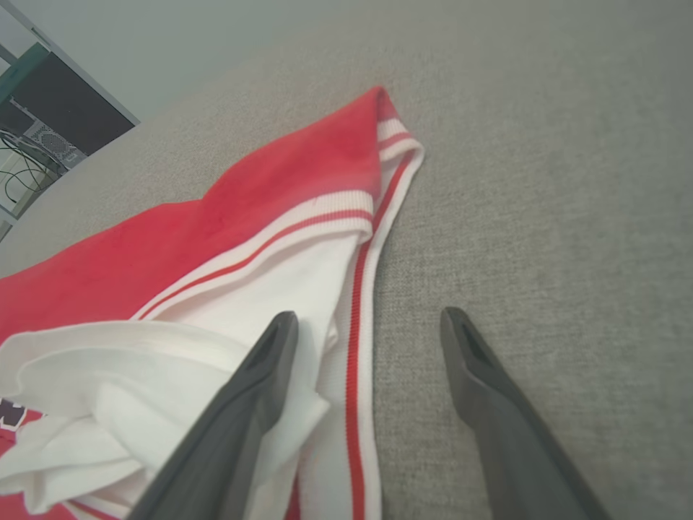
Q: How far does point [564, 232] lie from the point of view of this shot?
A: 10 cm
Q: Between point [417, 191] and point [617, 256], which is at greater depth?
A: Point [417, 191]
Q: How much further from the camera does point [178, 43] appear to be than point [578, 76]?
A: 43 cm
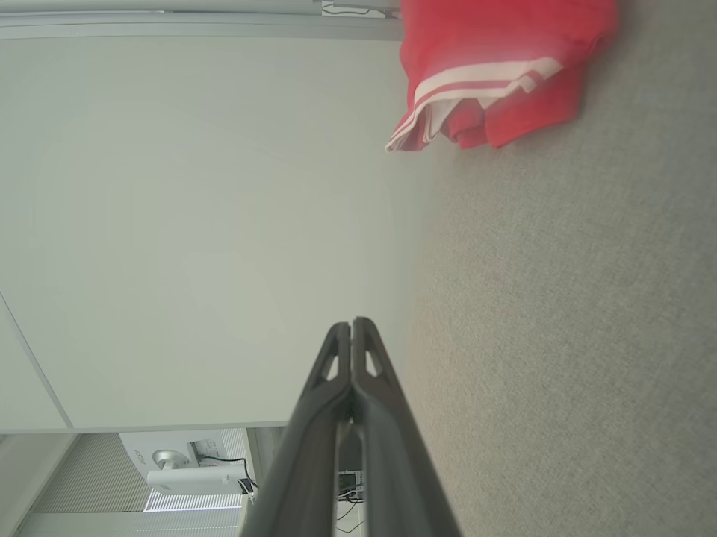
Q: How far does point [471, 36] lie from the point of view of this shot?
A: 19 cm
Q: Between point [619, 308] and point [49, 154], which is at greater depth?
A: Point [49, 154]
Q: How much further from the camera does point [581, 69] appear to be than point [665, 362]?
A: 3 cm
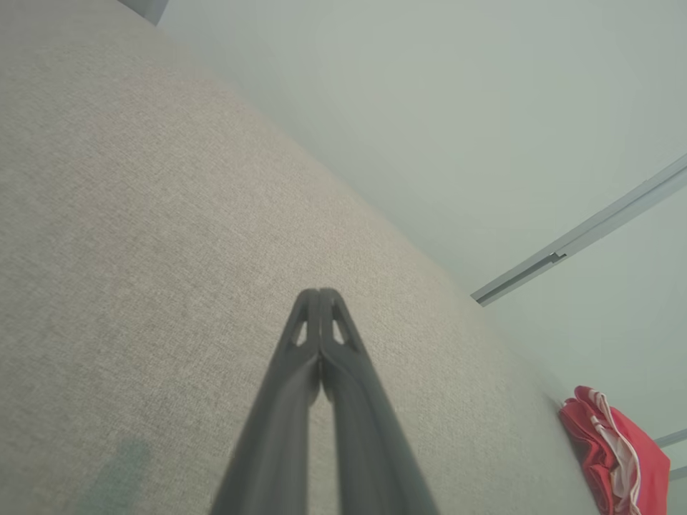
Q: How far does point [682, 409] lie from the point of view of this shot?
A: 99 cm
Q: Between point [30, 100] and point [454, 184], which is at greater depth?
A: Point [454, 184]
